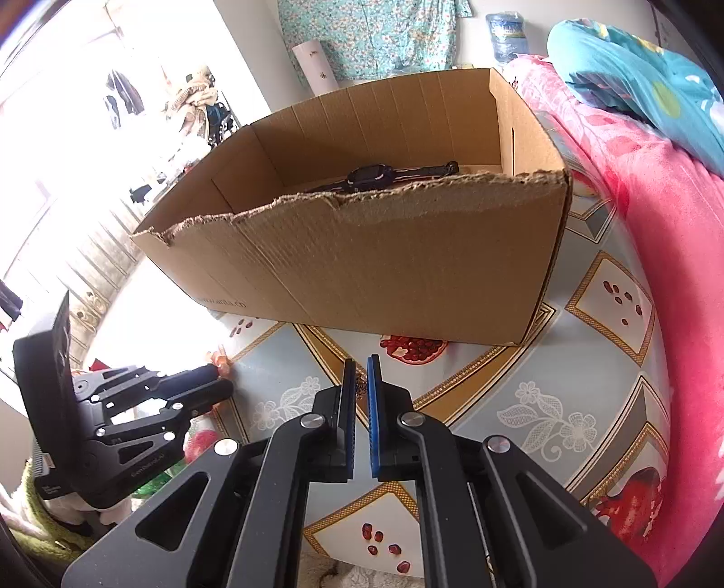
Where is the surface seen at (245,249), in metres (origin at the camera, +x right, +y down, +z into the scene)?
(-0.060, -0.027, 0.139)

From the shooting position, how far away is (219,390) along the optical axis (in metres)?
0.18

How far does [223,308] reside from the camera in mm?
241

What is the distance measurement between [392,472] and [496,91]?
0.27 meters

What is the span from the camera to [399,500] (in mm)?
117

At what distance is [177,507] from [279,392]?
0.14 metres

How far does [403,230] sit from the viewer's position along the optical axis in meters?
0.10

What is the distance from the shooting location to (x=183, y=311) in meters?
0.28

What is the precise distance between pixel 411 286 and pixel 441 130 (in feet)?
0.70

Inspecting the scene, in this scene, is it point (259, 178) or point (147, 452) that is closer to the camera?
point (147, 452)

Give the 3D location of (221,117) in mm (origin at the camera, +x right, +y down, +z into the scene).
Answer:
(-1053, -1399, 1611)

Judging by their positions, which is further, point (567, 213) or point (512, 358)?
point (512, 358)

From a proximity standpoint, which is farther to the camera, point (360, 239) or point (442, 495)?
point (360, 239)

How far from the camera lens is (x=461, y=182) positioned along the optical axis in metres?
0.07

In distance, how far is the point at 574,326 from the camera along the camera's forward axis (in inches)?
5.21

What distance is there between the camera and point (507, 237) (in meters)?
0.09

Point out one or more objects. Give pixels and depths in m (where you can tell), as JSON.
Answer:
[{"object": "box", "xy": [385, 267], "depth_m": 0.120}, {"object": "dark wristwatch", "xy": [376, 177], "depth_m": 0.274}, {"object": "pink blanket", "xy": [656, 190]}]
